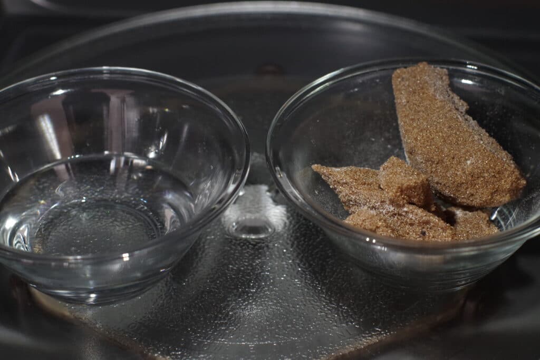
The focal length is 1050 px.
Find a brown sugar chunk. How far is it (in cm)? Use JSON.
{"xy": [451, 141], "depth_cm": 38.3}
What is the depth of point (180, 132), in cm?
41.8
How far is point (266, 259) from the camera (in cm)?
38.0
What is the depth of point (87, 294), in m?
0.352
